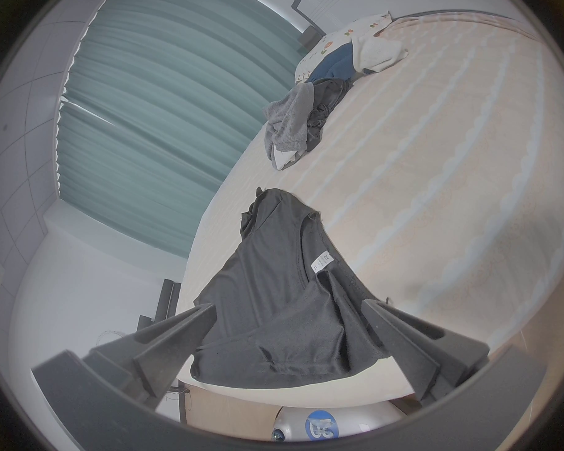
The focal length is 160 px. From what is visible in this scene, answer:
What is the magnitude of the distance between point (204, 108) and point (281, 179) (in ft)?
4.328

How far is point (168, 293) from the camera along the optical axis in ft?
6.457

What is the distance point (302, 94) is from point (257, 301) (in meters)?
0.477

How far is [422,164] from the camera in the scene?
14.7 centimetres

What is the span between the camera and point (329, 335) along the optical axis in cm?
15.0

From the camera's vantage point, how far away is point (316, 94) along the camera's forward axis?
0.345m

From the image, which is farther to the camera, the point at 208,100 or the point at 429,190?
the point at 208,100

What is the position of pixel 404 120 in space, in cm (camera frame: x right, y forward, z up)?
(19.1, 18.3, 16.4)

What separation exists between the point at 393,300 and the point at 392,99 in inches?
13.19

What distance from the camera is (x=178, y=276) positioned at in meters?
2.247

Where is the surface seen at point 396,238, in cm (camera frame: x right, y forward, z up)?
(12.3, 14.9, -1.4)

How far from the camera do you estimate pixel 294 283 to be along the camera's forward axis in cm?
23.6

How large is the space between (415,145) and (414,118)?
0.198 ft

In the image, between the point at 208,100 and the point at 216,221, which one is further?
the point at 208,100

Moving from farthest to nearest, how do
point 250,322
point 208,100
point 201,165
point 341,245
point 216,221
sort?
point 201,165
point 208,100
point 216,221
point 250,322
point 341,245

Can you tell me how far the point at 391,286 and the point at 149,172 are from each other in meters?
2.106

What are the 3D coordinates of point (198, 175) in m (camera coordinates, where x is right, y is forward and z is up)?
(-0.890, 1.558, 0.529)

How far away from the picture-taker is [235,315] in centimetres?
32.7

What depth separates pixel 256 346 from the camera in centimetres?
21.0

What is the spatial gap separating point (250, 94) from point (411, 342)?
63.69 inches

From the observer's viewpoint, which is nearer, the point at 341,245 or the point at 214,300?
the point at 341,245

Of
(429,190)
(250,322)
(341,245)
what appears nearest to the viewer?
(429,190)

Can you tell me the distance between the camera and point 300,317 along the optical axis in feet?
0.618
